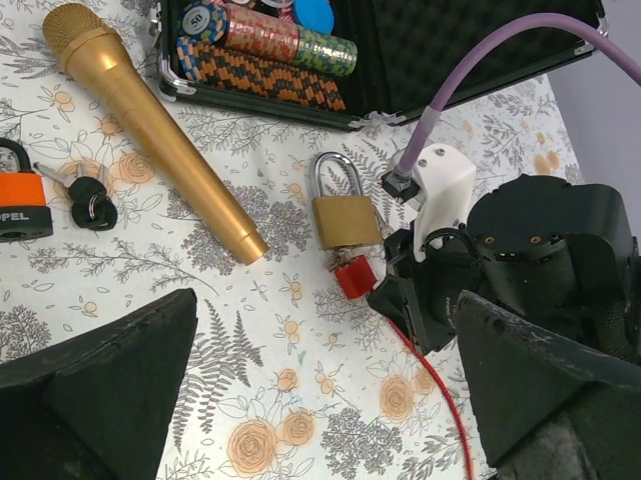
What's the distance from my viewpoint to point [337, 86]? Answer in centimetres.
45.8cm
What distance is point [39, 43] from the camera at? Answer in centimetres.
33.7cm
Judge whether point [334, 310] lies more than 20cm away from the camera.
yes
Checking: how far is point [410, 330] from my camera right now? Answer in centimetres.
33.4cm
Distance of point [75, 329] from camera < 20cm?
no
